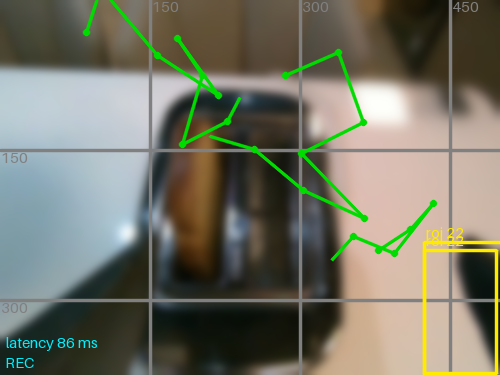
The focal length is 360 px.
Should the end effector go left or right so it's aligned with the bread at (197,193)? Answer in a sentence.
Aligning the TCP with the bread at (197,193) requires a shift to the left.
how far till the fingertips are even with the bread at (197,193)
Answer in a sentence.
The remaining forward travel before the fingers are even with the bread at (197,193) is 13.8cm.
